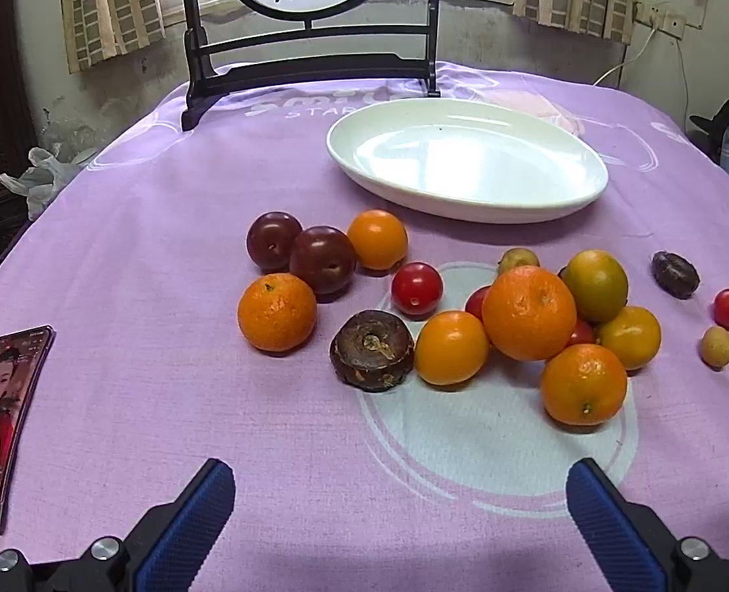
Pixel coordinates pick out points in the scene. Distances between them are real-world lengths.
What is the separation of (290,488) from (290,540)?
0.025m

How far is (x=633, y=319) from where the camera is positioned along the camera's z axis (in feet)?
0.607

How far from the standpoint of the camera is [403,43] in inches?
39.80

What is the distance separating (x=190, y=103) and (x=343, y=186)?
13.45 inches

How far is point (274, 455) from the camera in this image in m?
0.177

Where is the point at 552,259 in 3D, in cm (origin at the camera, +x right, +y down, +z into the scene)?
(13.3, -2.9, 26.9)

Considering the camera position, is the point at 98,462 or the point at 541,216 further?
the point at 541,216

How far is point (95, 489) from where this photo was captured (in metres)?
0.161

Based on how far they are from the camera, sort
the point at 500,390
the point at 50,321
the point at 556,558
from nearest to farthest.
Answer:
the point at 556,558
the point at 500,390
the point at 50,321

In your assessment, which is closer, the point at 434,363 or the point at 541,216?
the point at 434,363

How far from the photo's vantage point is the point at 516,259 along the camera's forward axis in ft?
0.773

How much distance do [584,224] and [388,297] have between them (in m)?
0.188

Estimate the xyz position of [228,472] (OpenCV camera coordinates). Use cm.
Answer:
(-4.0, 4.8, 10.3)

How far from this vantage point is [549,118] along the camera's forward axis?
0.457 metres

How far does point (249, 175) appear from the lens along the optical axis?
0.370 meters

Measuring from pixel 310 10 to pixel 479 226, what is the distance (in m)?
0.417

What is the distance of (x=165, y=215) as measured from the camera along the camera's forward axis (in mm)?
330

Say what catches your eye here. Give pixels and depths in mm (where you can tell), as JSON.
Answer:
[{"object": "white plate", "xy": [578, 194]}, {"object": "fruits", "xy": [528, 311], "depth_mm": 168}, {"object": "table", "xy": [140, 286], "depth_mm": 268}]
